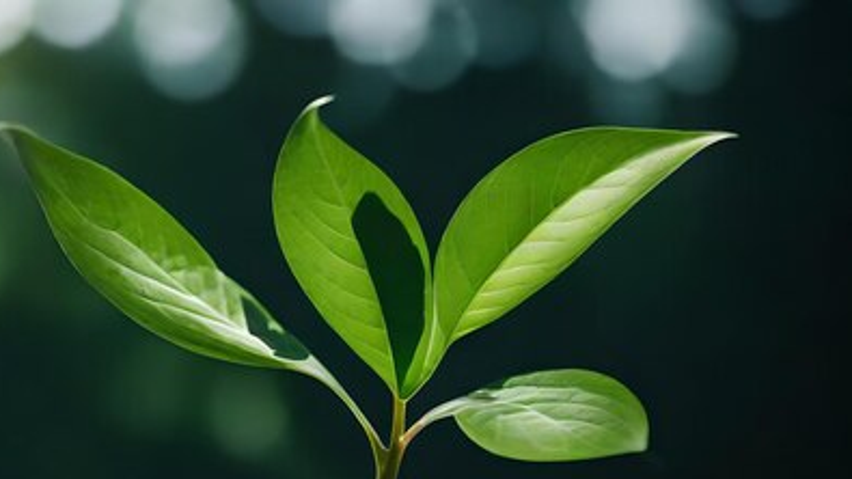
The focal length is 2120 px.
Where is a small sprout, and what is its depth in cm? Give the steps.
Position in the image: (380, 285)
Edges: (63, 247), (639, 402)
Apparent size = sqrt((639 - 63)**2 + (402 - 247)**2) = 596 px
Real size ~ 8.9 cm
Depth = focal length * real size / apparent size = 2120 * 8.9 / 596 = 31.7 cm
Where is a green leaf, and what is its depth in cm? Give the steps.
Position in the image: (156, 264)
Edges: (1, 130), (376, 441)
Apparent size = sqrt((376 - 1)**2 + (441 - 130)**2) = 487 px
Real size ~ 7.4 cm
Depth = focal length * real size / apparent size = 2120 * 7.4 / 487 = 32.2 cm
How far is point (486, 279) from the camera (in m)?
0.316
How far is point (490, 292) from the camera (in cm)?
31.6
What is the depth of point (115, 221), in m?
0.321
